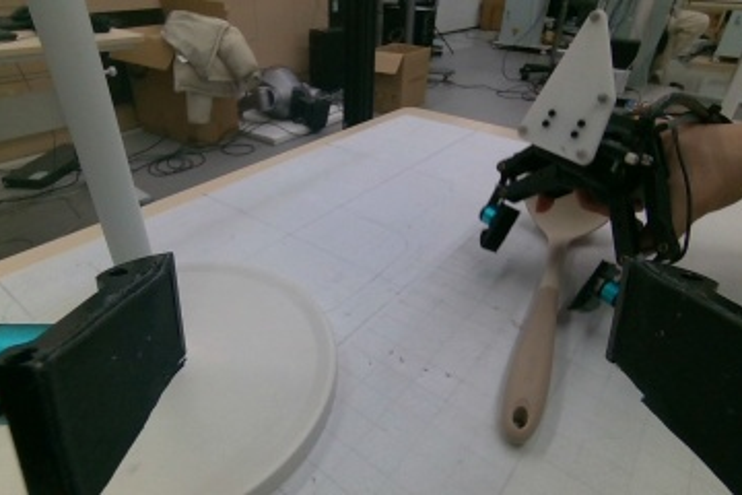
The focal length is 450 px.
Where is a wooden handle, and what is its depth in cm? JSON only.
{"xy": [528, 380], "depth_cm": 25.6}
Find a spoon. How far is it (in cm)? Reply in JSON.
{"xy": [567, 221], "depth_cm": 40.9}
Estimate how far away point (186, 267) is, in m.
0.353
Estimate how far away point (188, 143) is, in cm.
235.1
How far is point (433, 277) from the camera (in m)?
0.366
